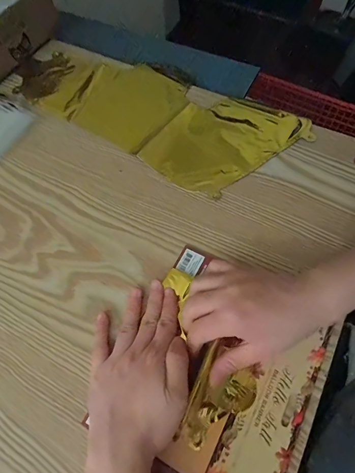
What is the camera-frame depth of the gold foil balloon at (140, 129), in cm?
45.5
